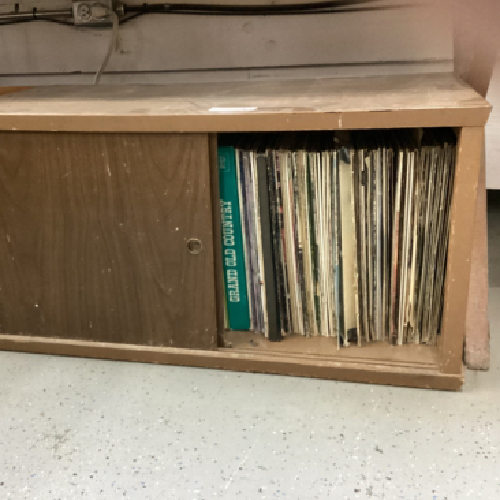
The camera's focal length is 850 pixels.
[request] What's the distance to the record cabinet at (153, 226) from the camera position in metres?
[reply] 1.40m
[request] What's the distance to the wood grain door panel at (94, 235) from the camera position in metres?
[reply] 1.43m
[request] What's the distance to the vinyl record collection from the camera position in metres?
[reply] 1.39m
[request] What's the distance to the point at (86, 190) from the camera position in metres?
[reply] 1.41m
[request] What's the distance to the point at (149, 194) from the camera position in metres?
[reply] 1.38m
